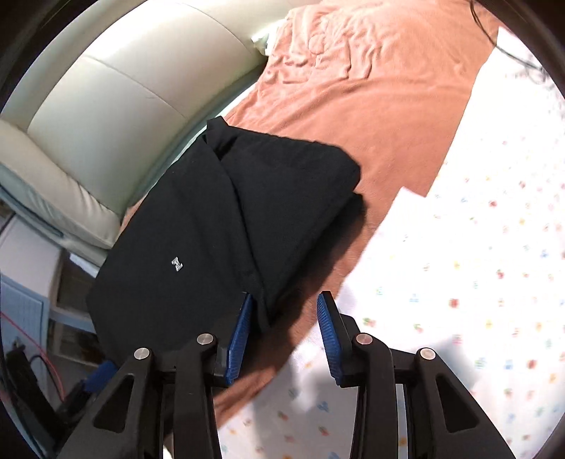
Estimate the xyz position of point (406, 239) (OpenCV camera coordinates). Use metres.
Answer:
(0.065, -0.001, 0.104)

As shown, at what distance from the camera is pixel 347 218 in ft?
0.432

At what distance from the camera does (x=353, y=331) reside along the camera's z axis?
0.080 metres

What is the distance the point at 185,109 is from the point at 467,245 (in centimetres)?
55.3

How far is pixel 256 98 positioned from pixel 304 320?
1.060 feet

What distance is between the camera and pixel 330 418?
0.081 meters

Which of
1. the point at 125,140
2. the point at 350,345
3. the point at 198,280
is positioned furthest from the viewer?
the point at 125,140

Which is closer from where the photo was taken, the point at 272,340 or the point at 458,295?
the point at 458,295

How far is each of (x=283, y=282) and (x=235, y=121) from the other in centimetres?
26.3

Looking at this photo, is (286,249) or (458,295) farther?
(286,249)

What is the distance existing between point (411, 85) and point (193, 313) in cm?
30.8

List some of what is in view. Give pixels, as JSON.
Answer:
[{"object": "white floral sheet", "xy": [477, 247]}, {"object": "garment", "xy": [219, 219]}]

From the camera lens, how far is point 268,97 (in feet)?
0.880

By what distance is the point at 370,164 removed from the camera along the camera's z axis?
140mm

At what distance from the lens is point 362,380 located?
2.37 inches

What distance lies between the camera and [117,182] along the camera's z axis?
365 mm

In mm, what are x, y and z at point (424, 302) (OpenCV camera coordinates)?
(66, 29, 85)

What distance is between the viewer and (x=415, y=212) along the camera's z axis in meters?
0.108
